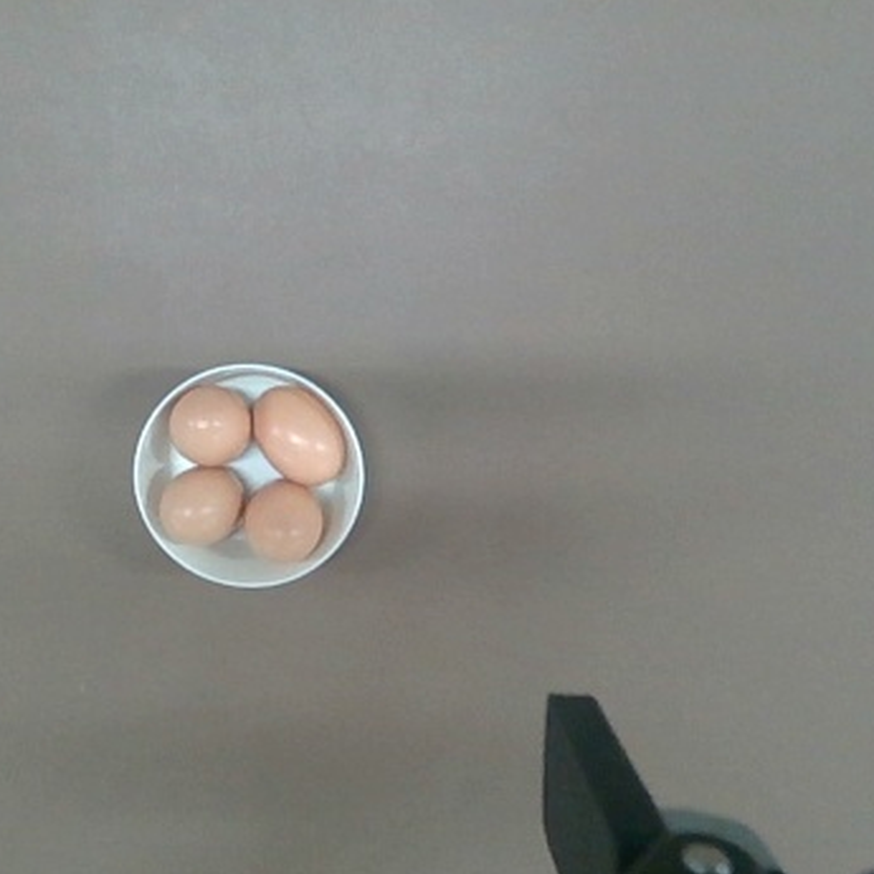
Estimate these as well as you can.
the white bowl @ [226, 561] depth along approach from the gripper tips: 35.0 cm
sideways offset of the white bowl from fingertips: Left: 4.1 cm
the smooth orange-brown egg @ [198, 510] offset from fingertips along pointing direction: 33.6 cm
